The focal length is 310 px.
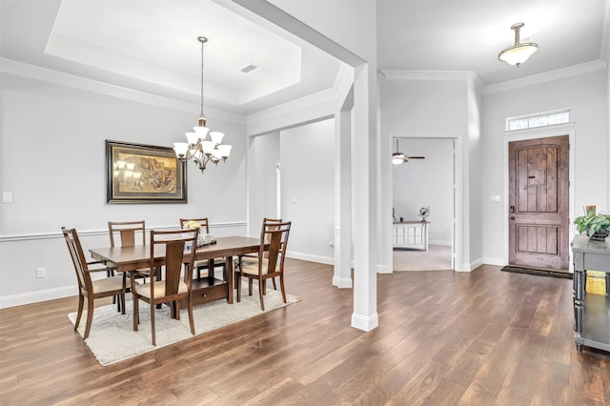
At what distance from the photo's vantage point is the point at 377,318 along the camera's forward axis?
311 centimetres

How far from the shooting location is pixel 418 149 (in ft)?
29.9

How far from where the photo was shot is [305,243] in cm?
654

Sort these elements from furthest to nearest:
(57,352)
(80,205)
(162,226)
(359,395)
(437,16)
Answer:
(162,226)
(80,205)
(437,16)
(57,352)
(359,395)

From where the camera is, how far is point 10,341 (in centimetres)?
277

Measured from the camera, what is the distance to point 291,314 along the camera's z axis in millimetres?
3387

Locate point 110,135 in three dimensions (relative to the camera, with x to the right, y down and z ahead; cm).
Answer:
(-278, -96, 449)

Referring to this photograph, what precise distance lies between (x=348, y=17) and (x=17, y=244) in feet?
14.7

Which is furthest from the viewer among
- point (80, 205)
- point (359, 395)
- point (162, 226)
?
point (162, 226)

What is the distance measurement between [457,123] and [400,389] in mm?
4521

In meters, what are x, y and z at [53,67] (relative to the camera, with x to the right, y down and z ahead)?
(-3.09, -1.67, 3.88)

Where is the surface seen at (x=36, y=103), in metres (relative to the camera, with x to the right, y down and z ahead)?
(-3.33, -1.24, 3.90)

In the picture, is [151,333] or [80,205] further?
[80,205]

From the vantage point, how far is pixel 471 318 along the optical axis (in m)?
3.18

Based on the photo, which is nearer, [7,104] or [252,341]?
[252,341]

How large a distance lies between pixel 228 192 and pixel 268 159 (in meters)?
1.76

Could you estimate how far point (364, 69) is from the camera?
9.77 feet

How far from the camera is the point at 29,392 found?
203 cm

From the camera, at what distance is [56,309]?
11.8 feet

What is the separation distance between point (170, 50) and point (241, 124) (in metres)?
2.22

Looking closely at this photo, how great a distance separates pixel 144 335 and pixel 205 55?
3389 mm

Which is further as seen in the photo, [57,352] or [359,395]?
[57,352]

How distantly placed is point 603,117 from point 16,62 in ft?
26.1
